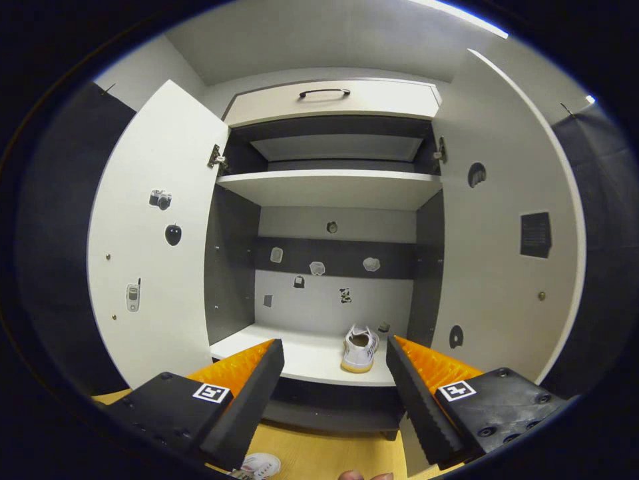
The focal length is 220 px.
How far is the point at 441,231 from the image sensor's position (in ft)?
1.193

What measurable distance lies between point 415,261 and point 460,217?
334 mm

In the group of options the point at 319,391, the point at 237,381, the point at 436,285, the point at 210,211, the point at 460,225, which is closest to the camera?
the point at 237,381

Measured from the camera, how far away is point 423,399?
0.193ft

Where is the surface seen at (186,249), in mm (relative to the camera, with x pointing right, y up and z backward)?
(-250, -18, -343)

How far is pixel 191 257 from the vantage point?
35.7 centimetres

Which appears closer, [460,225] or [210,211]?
[460,225]

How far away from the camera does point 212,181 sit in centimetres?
39.9

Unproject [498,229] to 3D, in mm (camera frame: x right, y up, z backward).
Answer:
(195, 16, -174)

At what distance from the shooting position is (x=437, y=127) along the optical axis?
1.051 ft

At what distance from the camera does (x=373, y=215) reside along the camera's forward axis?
0.638 m

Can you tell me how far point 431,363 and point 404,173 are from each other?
1.172 ft

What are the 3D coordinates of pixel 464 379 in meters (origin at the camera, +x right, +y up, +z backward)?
(0.068, -0.076, -0.062)

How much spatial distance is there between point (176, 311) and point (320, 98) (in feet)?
1.900

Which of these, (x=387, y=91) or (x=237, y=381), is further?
(x=387, y=91)

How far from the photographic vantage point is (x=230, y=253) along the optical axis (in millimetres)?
524

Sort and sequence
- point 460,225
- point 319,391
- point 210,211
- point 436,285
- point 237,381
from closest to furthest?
1. point 237,381
2. point 460,225
3. point 436,285
4. point 210,211
5. point 319,391

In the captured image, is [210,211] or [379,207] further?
[379,207]

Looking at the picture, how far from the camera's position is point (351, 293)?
0.618 metres

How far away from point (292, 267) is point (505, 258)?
1.906 feet

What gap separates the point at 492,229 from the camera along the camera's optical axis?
0.609 feet

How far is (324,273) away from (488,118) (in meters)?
0.595

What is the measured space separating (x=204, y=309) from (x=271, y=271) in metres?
0.307
